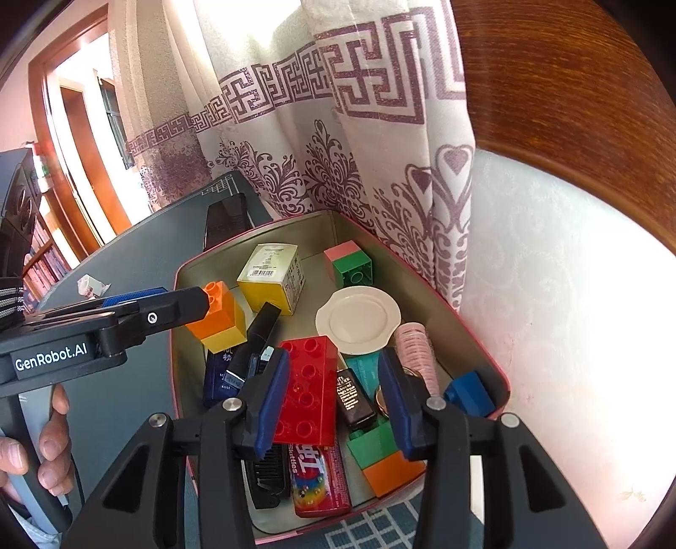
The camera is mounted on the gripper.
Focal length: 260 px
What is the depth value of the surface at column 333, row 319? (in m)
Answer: ~0.206m
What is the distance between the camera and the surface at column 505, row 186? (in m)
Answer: ~0.094m
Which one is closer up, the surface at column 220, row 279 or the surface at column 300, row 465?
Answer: The surface at column 300, row 465
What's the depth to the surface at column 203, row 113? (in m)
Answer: ~0.451m
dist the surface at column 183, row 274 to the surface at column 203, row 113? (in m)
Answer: ~0.482m
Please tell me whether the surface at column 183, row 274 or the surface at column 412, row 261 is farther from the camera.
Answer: The surface at column 183, row 274
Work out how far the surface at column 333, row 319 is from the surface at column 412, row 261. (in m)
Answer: ~0.077m
